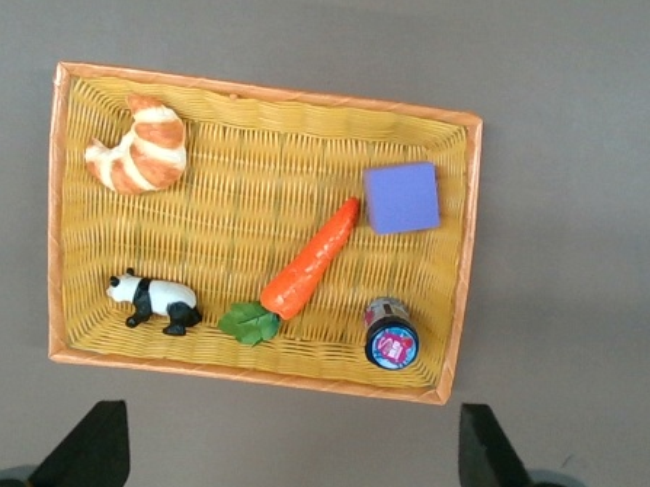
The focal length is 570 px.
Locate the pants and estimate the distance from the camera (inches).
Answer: The camera can't see the pants from here.
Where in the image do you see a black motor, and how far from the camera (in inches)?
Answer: This photo doesn't show any black motor.
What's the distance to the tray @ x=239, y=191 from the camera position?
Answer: Maybe 22.9 in.
